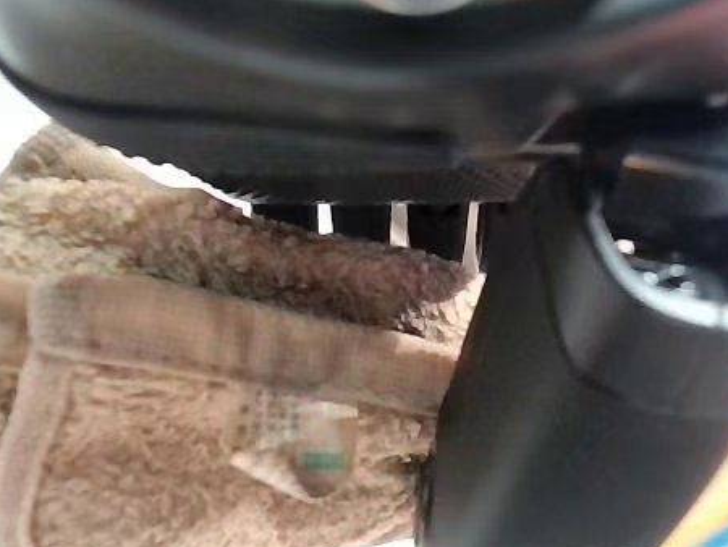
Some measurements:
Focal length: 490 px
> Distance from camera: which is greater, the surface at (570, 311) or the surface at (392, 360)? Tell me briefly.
The surface at (392, 360) is farther.
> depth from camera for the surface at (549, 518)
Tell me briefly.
Estimated at 6.3 centimetres.
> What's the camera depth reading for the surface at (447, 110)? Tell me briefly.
About 5.4 centimetres.
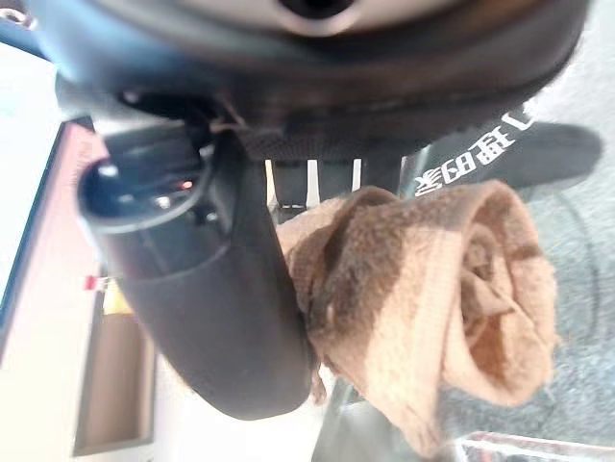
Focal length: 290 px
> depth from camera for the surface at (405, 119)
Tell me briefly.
Estimated at 5.7 centimetres.
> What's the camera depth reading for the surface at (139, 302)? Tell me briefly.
About 5.9 centimetres.
